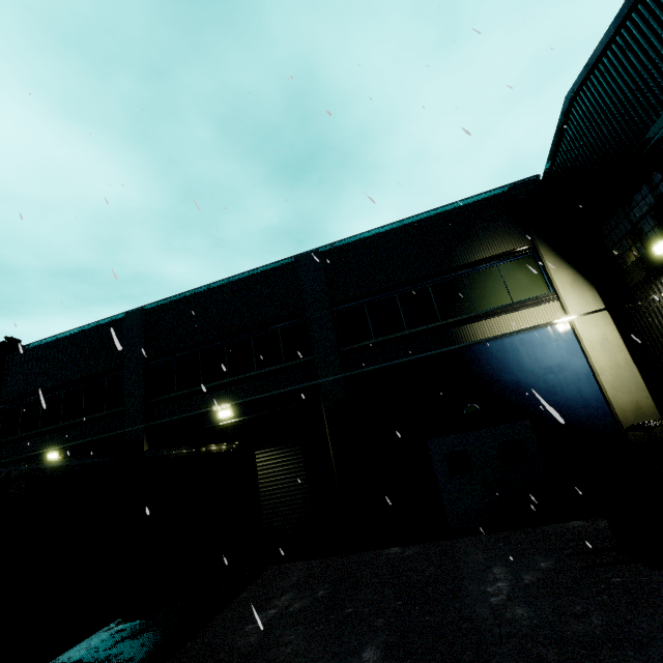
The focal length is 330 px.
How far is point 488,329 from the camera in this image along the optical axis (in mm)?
10555

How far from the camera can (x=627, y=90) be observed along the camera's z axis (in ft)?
24.0

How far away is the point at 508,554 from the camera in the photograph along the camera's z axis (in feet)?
24.2

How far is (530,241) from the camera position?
431 inches

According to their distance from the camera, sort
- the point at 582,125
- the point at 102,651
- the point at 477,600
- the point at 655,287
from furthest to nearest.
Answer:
the point at 582,125 → the point at 655,287 → the point at 102,651 → the point at 477,600

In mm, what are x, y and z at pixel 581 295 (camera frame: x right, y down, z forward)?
(7494, -1071, 9930)

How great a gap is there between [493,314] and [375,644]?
29.3ft

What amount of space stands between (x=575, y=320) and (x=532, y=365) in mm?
1772

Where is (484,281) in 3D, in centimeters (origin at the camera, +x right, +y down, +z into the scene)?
(513, -169, 1112)

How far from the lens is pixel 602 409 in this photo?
30.2 feet

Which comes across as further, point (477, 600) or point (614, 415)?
point (614, 415)

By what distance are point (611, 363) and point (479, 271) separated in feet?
14.8

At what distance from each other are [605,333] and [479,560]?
23.5 feet

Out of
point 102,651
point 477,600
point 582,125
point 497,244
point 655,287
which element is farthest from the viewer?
point 497,244

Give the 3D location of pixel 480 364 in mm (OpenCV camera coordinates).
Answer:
(4639, 1018, 10344)

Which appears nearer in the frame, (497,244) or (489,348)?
(489,348)

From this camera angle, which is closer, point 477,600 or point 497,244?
point 477,600

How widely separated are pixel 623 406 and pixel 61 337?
21326 millimetres

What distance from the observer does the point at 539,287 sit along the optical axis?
10.6m

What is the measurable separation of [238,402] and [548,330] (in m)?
10.4

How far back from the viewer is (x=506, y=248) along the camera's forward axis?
11.1 metres

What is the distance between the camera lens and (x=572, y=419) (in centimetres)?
934

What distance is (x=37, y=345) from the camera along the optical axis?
15.5 metres
